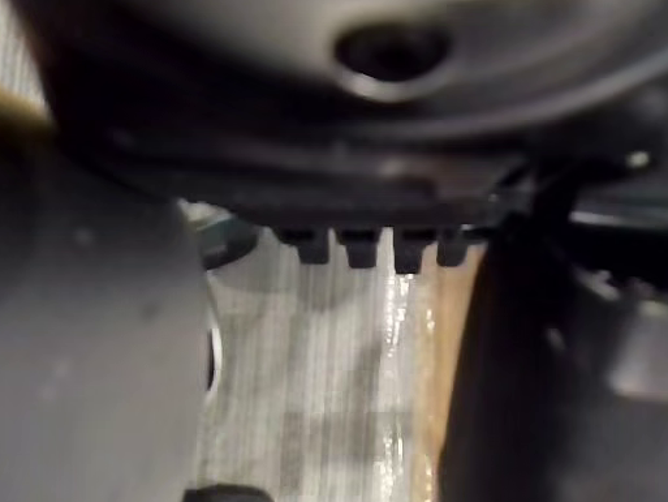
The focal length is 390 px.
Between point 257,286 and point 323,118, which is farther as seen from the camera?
point 257,286

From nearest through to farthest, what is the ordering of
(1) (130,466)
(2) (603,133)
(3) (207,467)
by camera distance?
1. (2) (603,133)
2. (1) (130,466)
3. (3) (207,467)

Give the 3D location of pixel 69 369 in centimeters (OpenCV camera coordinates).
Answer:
(-3.9, 1.8, 6.2)

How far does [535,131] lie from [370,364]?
2.120 feet

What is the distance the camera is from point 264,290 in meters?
0.624

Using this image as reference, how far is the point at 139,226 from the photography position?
0.238ft

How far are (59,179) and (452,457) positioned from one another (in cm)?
8.2

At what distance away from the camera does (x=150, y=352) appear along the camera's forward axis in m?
0.074

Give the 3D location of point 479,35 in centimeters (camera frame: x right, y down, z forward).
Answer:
(1.6, -2.4, 4.4)

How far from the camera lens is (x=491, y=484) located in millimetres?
61

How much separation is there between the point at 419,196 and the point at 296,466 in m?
0.698

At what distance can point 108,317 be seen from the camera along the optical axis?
0.068 meters

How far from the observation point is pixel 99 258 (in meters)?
0.068

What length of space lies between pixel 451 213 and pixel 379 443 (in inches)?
27.75

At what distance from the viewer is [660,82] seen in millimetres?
44

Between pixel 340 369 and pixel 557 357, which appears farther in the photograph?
pixel 340 369

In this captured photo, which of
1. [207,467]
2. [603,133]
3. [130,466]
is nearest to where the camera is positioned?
[603,133]

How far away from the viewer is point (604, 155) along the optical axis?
0.171 feet

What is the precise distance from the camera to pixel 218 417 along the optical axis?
0.621m

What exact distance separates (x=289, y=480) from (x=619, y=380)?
71.5 centimetres

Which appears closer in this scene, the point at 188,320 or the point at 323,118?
the point at 323,118

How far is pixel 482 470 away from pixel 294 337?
589mm

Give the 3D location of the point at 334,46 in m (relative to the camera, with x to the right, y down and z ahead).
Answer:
(0.000, -0.023, 0.047)
